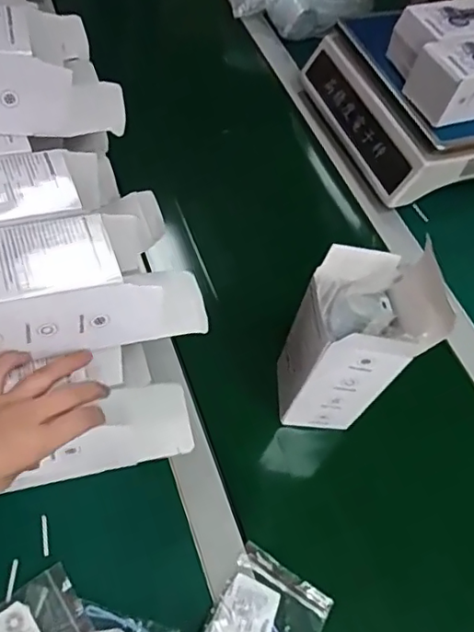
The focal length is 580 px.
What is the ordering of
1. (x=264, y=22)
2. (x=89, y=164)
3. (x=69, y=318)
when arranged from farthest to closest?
(x=264, y=22)
(x=89, y=164)
(x=69, y=318)

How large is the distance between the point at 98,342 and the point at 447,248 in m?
0.49

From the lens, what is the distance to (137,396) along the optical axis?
51.2 cm

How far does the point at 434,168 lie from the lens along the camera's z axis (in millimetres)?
721

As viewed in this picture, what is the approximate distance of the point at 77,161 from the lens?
49.3cm

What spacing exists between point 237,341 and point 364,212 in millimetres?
260

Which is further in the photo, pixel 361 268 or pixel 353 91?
pixel 353 91

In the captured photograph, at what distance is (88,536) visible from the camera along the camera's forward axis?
532mm

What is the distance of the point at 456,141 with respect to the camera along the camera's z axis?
70.5cm

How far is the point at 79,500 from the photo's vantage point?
0.54m

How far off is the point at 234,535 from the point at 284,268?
0.60 m

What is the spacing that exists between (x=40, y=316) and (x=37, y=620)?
0.26m

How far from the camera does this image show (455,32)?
0.69 m

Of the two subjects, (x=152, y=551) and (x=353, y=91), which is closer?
(x=152, y=551)

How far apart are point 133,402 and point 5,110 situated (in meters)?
0.27

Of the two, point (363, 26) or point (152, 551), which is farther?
point (363, 26)

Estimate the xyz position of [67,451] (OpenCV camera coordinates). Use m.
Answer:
(-0.132, 0.104, 0.444)

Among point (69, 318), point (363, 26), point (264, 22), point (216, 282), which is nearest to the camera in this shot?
point (69, 318)

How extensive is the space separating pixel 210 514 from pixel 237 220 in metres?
0.59

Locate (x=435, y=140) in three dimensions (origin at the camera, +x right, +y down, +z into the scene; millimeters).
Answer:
(235, -211, 696)

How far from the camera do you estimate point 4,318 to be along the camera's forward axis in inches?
15.49

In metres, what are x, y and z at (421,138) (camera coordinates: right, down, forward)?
(0.225, -0.220, 0.718)

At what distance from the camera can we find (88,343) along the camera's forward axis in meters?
0.45
